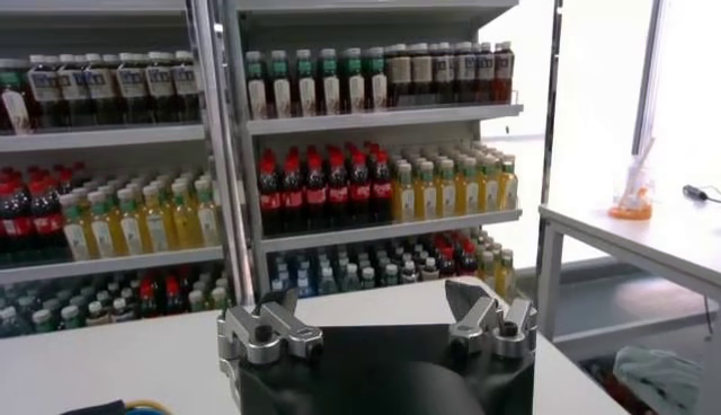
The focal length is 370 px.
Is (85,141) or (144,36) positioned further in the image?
(144,36)

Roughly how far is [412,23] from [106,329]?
133.7 centimetres

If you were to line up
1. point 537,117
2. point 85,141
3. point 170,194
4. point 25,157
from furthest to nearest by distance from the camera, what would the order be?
1. point 537,117
2. point 25,157
3. point 170,194
4. point 85,141

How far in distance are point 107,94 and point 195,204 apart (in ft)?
1.24

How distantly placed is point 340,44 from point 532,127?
1.01 metres

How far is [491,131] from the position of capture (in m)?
1.61

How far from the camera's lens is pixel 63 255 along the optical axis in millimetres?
1075

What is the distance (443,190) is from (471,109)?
268 millimetres

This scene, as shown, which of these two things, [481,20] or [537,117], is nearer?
[481,20]

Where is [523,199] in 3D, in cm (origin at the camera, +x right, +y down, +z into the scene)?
(80.2, -6.6, 188.6)

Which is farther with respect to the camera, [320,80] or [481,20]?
[481,20]

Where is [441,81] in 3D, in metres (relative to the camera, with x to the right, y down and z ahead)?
(0.242, -0.414, 1.186)

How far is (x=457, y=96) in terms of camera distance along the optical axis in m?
1.21

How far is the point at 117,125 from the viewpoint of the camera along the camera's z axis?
1.05 m

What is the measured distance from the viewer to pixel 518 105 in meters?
1.22

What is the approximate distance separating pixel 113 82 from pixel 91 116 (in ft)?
0.37

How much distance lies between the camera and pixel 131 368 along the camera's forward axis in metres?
0.49

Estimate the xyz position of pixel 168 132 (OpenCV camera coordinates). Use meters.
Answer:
(-0.548, -0.221, 1.035)

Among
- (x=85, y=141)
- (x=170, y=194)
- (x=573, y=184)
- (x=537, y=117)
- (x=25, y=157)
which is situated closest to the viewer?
(x=85, y=141)

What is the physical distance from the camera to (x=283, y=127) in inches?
43.15

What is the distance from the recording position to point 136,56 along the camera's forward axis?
1.04 metres

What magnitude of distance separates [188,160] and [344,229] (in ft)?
2.20

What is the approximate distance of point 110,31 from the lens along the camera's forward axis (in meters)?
1.19
